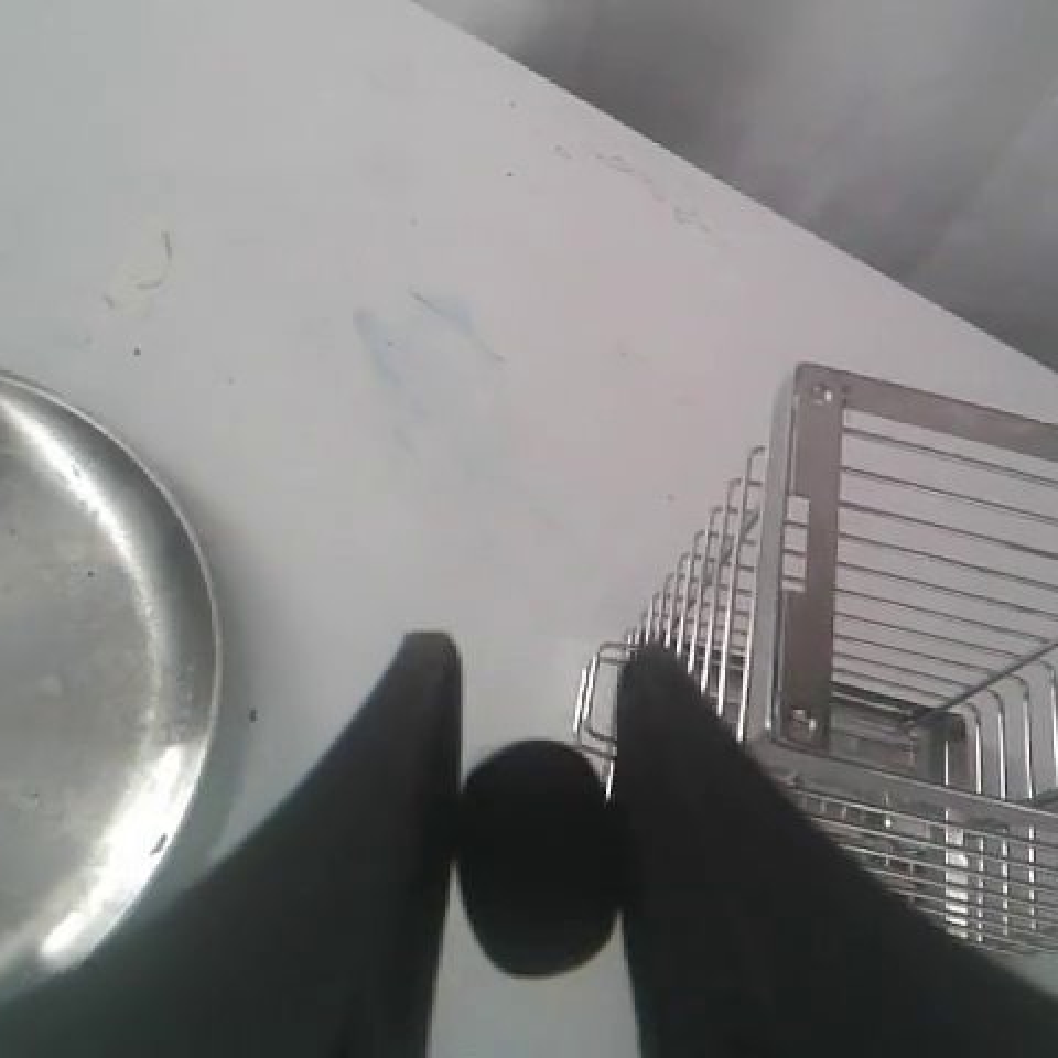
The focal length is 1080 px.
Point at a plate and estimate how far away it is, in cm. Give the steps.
Location: (42, 633)
Opposite edges: (39, 389), (39, 977)
Size in the image = 977 − 389 = 588 px
Actual size ≈ 23.4 cm
Depth = focal length × actual size ÷ size in the image = 1080 × 23.4 ÷ 588 = 43.0 cm
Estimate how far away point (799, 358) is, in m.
0.577
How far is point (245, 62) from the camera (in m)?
0.608
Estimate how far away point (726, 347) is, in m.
0.570
